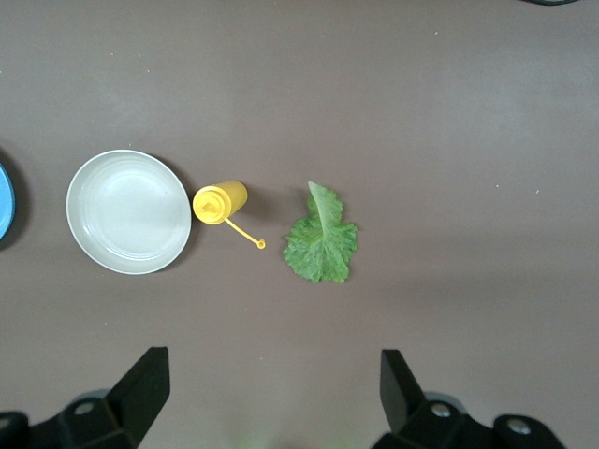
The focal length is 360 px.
- please estimate depth for the spot at pixel (211, 105)
Options: 552 millimeters | 845 millimeters
- 552 millimeters
- I'm checking: the spot at pixel (95, 31) further than 400 millimeters from the camera?
Options: No | Yes
- Yes
- please estimate depth for the spot at pixel (305, 426)
Options: 406 millimeters | 662 millimeters | 1079 millimeters | 249 millimeters
- 662 millimeters
- distance from camera to the spot at pixel (496, 253)?
Options: 588 millimeters | 384 millimeters | 250 millimeters
- 588 millimeters
